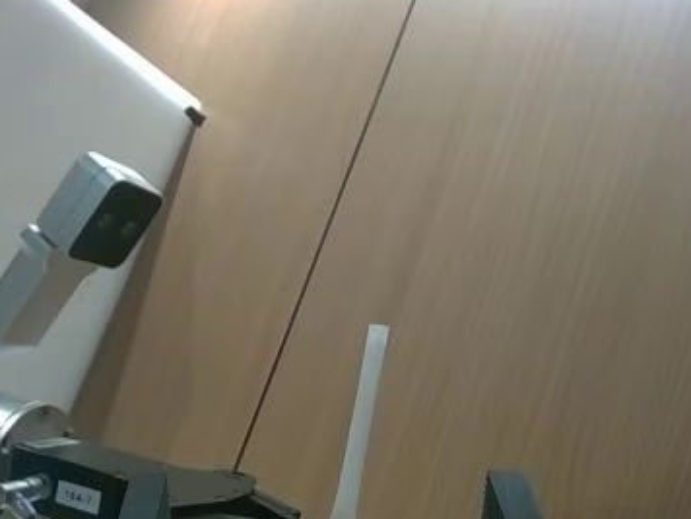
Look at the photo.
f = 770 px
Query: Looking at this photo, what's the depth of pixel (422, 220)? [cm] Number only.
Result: 70
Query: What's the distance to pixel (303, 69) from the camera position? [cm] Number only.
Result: 90
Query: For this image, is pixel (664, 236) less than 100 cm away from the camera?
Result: Yes
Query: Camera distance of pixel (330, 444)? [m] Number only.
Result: 0.67
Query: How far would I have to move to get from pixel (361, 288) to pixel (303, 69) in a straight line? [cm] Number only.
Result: 32
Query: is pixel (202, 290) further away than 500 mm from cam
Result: Yes
